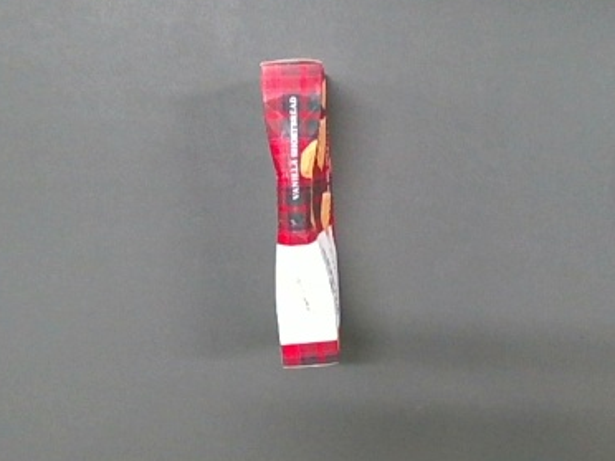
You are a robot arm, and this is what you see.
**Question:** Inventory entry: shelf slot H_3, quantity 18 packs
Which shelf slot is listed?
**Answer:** The listed shelf slot is H_3.

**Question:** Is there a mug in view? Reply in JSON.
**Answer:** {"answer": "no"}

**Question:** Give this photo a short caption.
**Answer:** Narrow package on a grey surface

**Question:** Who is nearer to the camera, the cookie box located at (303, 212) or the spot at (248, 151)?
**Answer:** For the cookie box located at (303, 212) versus the spot at (248, 151), closer to the camera is the cookie box located at (303, 212).

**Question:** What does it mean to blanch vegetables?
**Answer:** Boil briefly, then chill in ice water

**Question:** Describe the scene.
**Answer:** A single narrow red plaid box labelled vanilla shortbread lies on a plain grey surface. It looks slightly crumpled, and a white panel covers part of its lower half. Nothing else is around it.

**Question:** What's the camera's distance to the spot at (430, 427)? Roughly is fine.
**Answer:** Measured from the camera, the spot at (430, 427) is 57 centimeters away.

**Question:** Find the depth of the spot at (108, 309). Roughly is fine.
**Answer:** The spot at (108, 309) is at a depth of 56 centimeters.

